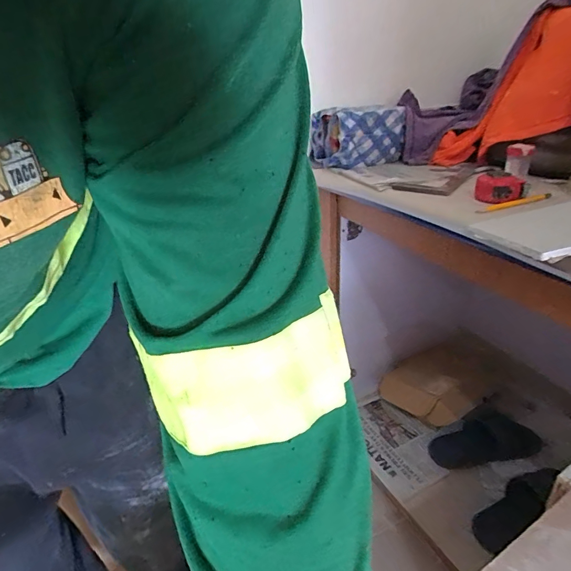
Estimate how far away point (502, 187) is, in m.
0.64
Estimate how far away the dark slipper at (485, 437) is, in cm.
104.7
